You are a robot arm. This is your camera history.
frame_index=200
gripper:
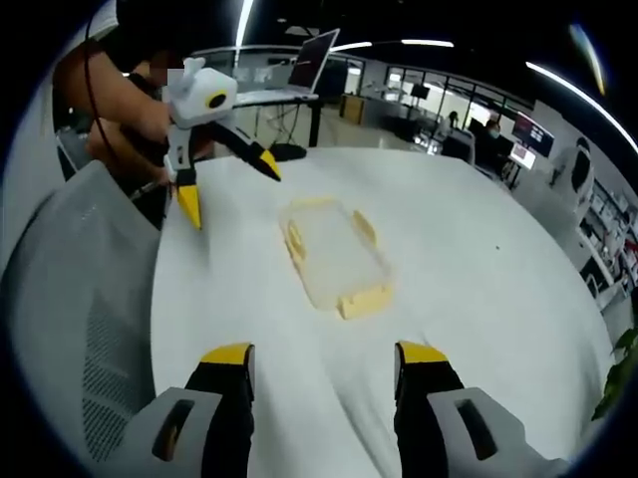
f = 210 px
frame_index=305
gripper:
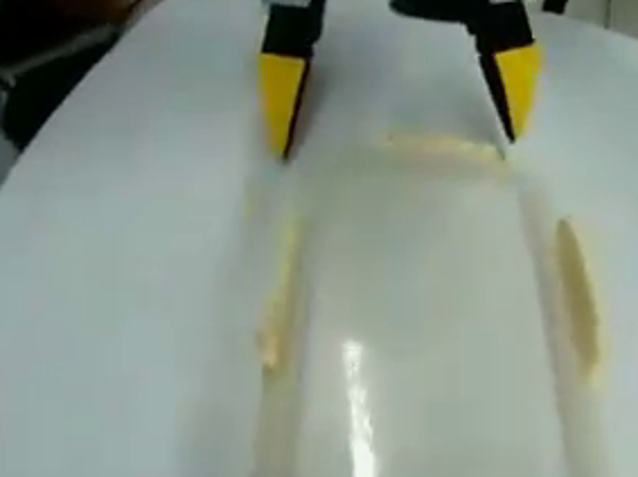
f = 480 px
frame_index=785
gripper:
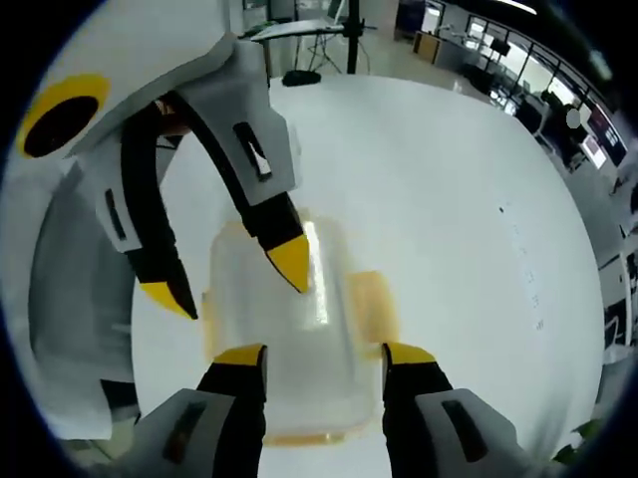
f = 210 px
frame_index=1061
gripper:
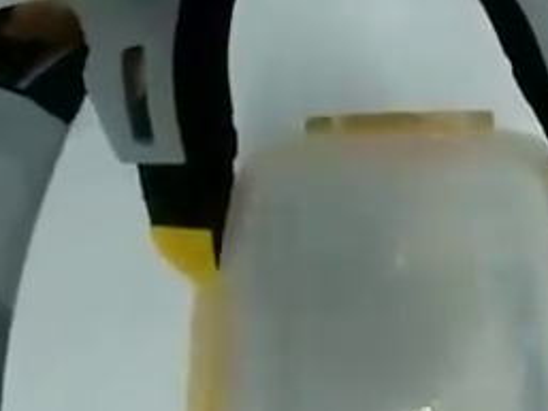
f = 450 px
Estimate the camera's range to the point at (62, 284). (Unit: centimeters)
24.4 centimeters or so.
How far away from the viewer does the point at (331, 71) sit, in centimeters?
The point at (331, 71) sits about 27.9 centimeters away.
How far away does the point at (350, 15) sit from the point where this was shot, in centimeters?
Roughly 31.5 centimeters from the viewpoint.
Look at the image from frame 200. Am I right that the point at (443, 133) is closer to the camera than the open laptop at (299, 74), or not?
Nope
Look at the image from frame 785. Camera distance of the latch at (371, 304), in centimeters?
It's 21.0 centimeters away.
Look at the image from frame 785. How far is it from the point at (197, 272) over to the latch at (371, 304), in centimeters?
roughly 20.4 centimeters
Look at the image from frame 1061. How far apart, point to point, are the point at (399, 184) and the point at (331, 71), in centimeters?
~13.3 centimeters
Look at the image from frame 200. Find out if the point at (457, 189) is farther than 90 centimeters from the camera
Nope
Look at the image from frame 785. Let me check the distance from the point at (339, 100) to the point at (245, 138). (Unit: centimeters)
roughly 42.3 centimeters
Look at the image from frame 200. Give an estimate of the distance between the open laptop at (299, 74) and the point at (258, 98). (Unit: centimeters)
21.0 centimeters or so.
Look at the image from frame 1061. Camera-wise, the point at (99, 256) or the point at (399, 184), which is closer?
That's the point at (399, 184).
